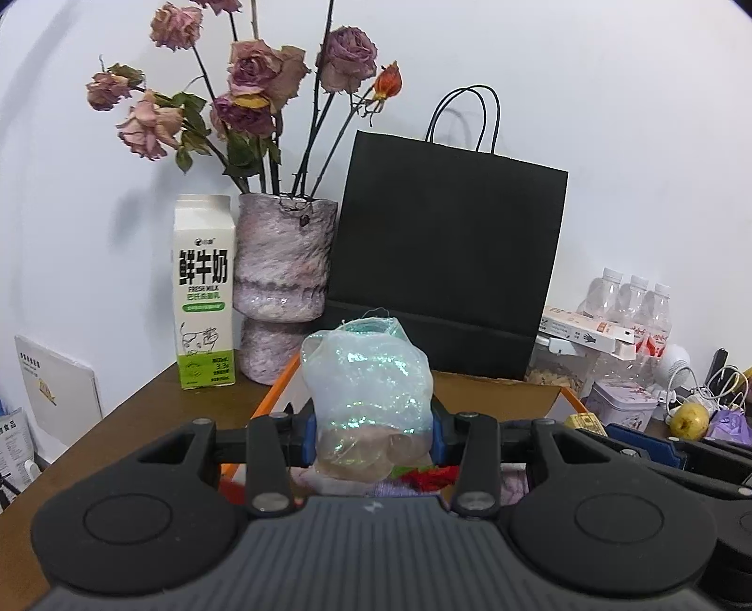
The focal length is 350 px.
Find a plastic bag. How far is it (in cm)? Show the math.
Position in the image: (369, 382)
Edge pixels: (315, 407), (432, 390)
Size in pixels = √((432 - 315)² + (407 - 390)²) = 118 px
True size ≈ 4.2 cm
Depth = focal length · true size / size in pixels = 350 · 4.2 / 118 = 12.5 cm
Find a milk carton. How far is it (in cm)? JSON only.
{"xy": [205, 228], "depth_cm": 35.0}
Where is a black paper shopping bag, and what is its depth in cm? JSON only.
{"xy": [447, 236], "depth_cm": 37.6}
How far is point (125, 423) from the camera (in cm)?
29.6
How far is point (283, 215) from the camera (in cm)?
36.8
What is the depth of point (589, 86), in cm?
39.2
